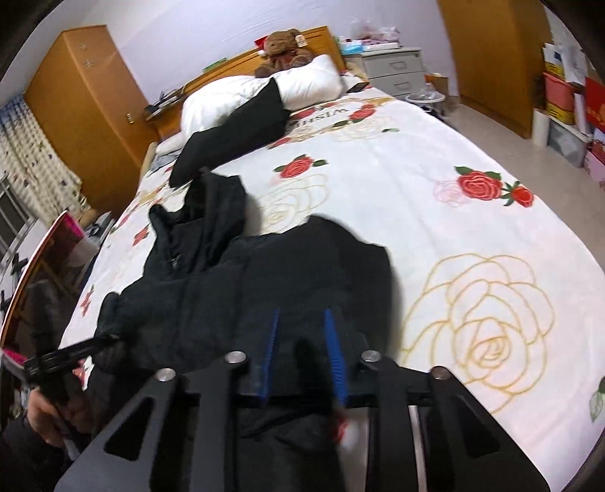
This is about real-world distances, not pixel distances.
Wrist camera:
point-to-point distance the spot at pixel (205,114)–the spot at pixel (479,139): 1.536 meters
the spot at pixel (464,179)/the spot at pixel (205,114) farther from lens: the spot at pixel (205,114)
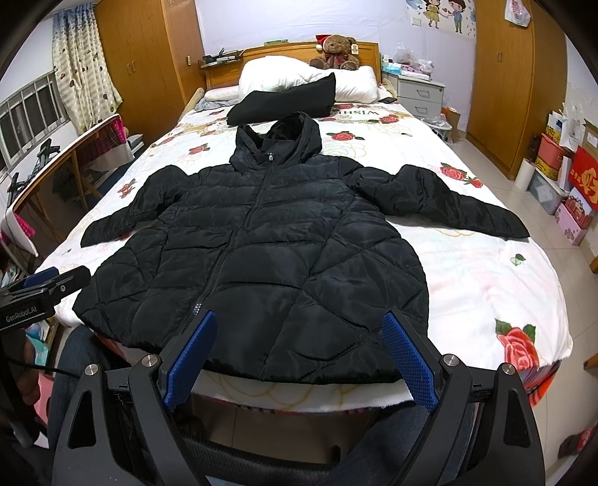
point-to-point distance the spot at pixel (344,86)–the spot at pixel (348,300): 1.303 meters
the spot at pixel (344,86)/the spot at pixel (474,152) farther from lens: the spot at pixel (474,152)
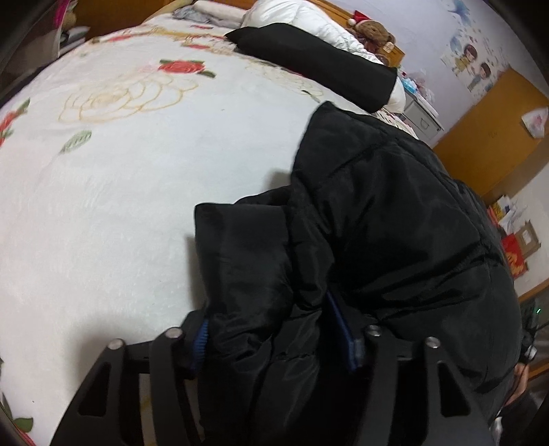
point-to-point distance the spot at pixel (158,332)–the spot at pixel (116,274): 0.040 meters
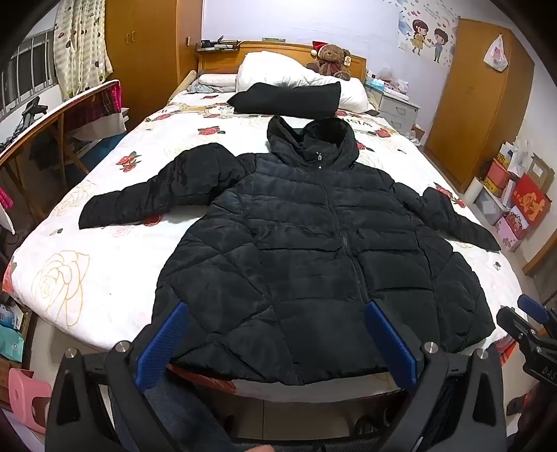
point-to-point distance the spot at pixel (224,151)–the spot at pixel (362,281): 0.381 meters
